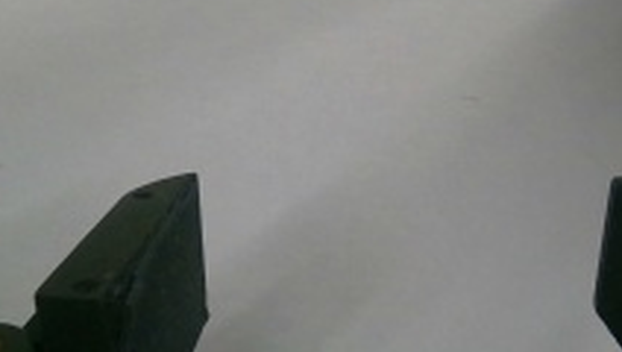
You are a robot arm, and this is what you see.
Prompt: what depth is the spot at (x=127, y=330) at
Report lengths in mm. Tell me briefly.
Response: About 69mm.

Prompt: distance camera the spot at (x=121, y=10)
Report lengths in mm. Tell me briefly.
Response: Around 182mm.

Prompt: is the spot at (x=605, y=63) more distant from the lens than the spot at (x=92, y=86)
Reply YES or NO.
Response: YES

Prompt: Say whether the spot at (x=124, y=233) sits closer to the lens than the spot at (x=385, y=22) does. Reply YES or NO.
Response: YES

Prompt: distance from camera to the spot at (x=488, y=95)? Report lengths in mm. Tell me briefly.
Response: 208mm from the camera.

